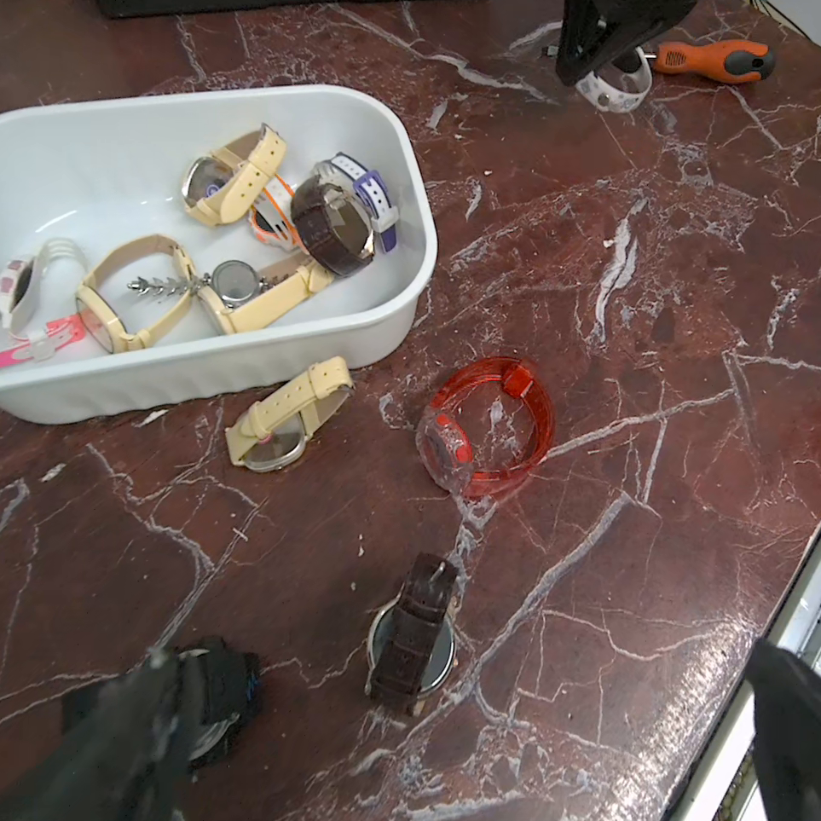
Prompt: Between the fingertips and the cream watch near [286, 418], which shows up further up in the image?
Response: The cream watch near [286, 418].

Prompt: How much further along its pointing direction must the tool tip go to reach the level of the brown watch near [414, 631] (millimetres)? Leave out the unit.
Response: 84

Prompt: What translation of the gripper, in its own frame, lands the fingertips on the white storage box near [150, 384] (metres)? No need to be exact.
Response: left 0.16, down 0.05, forward 0.18

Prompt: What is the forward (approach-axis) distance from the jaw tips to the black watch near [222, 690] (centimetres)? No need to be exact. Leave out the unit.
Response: 7

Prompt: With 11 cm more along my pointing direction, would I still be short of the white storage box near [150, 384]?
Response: Yes.

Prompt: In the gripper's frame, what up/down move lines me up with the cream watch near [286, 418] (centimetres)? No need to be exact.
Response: down 7

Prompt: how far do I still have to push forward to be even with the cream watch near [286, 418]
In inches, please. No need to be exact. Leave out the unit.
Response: 7

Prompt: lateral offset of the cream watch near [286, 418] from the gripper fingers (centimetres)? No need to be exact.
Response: left 9

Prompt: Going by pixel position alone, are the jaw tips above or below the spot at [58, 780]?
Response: Above.

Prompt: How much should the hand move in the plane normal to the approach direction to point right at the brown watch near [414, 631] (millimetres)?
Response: left 21, down 96

